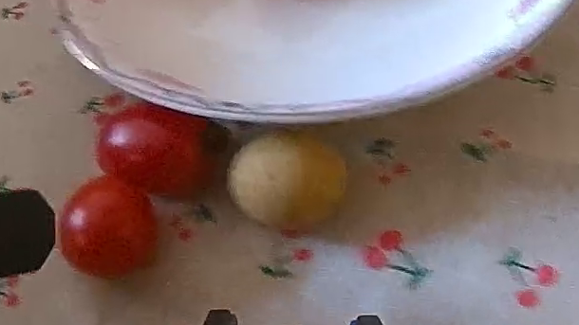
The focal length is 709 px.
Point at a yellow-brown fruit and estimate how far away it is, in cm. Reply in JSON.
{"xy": [288, 179], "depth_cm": 18.5}
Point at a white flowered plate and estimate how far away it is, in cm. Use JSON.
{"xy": [378, 21], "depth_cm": 22.9}
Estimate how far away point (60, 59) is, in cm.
24.8
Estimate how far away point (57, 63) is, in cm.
24.7
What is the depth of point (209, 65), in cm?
22.6
